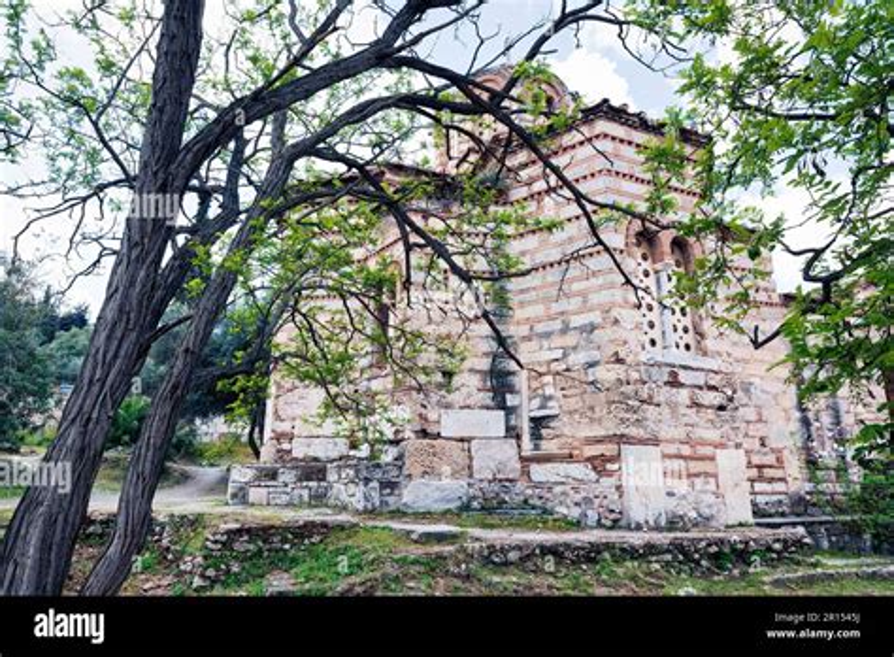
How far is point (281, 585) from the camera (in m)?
5.217
